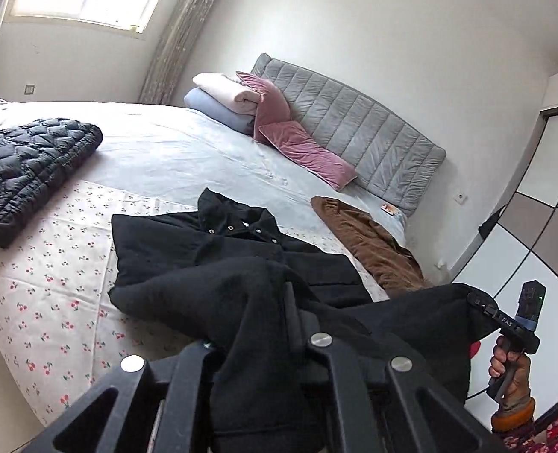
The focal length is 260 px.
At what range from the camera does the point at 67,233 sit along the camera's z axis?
1.191 ft

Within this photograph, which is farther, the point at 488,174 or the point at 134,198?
the point at 488,174

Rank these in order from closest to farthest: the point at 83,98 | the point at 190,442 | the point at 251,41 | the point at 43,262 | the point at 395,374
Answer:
1. the point at 190,442
2. the point at 395,374
3. the point at 43,262
4. the point at 83,98
5. the point at 251,41

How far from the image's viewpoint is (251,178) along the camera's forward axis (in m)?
1.063

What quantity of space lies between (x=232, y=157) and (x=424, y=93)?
65.90 inches

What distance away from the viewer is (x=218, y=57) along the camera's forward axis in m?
2.199

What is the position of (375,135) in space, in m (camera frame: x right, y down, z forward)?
(0.751, -0.697, 1.857)

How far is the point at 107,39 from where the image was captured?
4.616ft

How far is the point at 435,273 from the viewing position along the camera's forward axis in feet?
6.671

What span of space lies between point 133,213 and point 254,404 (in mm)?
551

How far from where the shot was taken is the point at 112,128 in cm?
83.1

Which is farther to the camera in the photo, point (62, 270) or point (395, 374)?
point (62, 270)

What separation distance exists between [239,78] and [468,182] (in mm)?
2001

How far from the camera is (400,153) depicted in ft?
6.028

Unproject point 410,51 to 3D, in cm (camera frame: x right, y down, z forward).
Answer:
(110.0, -144.3, 161.5)

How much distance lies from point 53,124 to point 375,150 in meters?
1.969

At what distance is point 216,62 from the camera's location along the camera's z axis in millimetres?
2218

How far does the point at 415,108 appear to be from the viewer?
1763mm

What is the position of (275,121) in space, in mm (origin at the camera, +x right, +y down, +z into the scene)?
(-19, -754, 1781)

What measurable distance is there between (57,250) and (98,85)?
2.172 m

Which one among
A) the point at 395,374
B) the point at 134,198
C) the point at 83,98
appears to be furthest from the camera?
the point at 83,98

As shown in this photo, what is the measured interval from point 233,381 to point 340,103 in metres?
2.150
